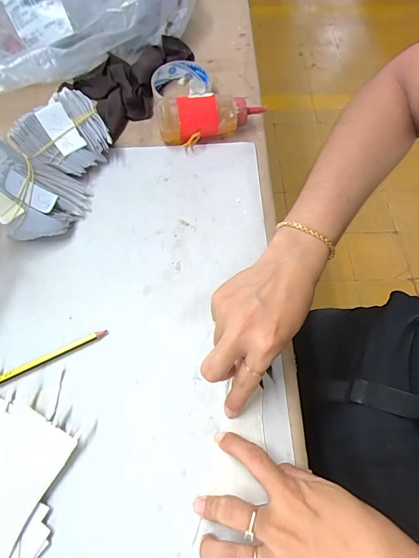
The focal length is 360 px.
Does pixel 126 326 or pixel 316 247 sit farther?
pixel 126 326

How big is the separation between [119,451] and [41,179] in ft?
0.959

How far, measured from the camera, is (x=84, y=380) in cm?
33.6

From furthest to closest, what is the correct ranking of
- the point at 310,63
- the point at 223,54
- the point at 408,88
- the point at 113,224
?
the point at 310,63 > the point at 223,54 > the point at 113,224 > the point at 408,88

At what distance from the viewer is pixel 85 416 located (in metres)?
0.322

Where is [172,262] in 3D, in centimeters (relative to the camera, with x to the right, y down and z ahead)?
(-4.0, -1.8, 39.5)

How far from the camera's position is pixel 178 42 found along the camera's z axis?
545mm

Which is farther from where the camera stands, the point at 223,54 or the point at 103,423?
the point at 223,54

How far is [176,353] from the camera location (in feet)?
1.150

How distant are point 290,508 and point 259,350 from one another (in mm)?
108

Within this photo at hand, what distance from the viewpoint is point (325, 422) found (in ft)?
1.264

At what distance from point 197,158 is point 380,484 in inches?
15.69

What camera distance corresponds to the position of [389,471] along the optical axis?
11.82 inches

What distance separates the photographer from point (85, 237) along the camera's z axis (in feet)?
1.354

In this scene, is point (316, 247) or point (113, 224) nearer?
point (316, 247)

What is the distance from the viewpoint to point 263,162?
18.32 inches

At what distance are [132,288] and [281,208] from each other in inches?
43.33

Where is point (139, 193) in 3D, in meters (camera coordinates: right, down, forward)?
(-0.084, -0.103, 0.442)

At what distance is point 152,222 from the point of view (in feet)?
1.381

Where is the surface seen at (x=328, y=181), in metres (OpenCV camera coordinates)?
(0.106, -0.086, 0.319)

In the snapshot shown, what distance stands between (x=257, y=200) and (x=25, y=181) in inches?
9.99

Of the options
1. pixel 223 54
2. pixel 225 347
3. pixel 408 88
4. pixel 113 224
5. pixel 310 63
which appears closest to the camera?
pixel 225 347

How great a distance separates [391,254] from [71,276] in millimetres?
1202
